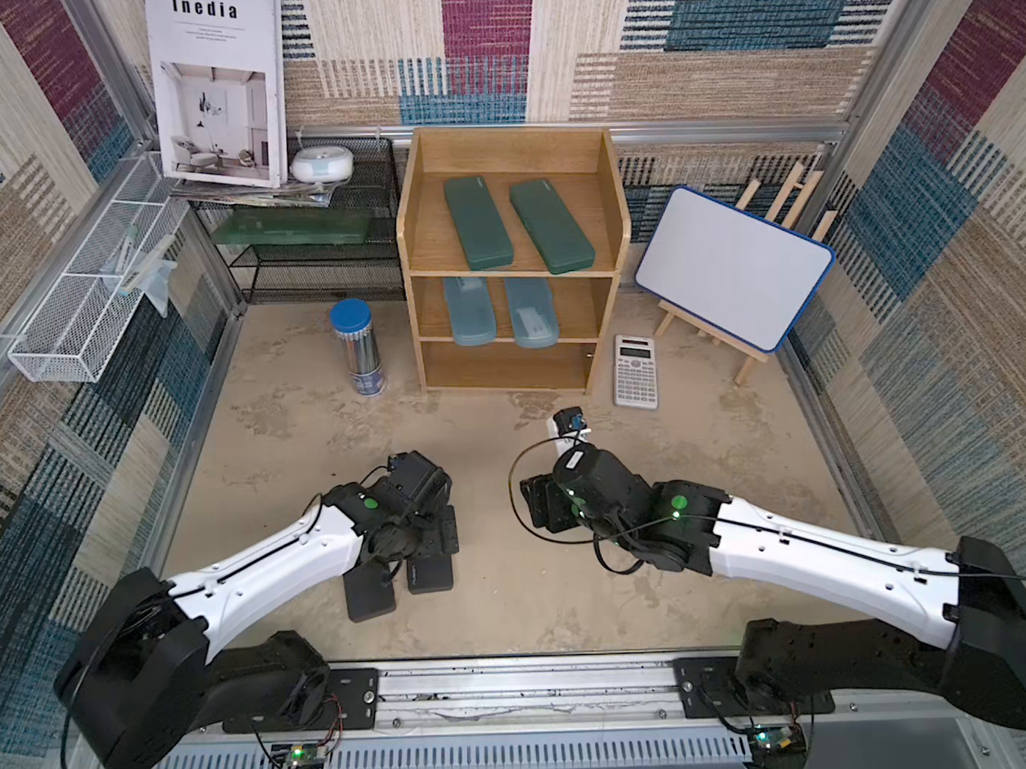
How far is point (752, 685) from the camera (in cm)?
65.5
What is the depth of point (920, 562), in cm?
44.7
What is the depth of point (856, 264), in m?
0.980
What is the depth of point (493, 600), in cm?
83.7
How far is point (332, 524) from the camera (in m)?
0.572
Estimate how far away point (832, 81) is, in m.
0.915
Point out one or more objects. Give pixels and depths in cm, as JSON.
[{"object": "black wire rack", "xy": [260, 272], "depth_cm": 118.6}, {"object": "blue-framed whiteboard", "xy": [757, 278], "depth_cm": 94.4}, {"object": "Inedia magazine", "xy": [220, 44], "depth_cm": 77.5}, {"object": "white round device", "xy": [319, 163], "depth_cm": 89.0}, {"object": "green tray on rack", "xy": [243, 223], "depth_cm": 101.2}, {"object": "wooden three-tier shelf", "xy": [515, 240], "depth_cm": 85.5}]
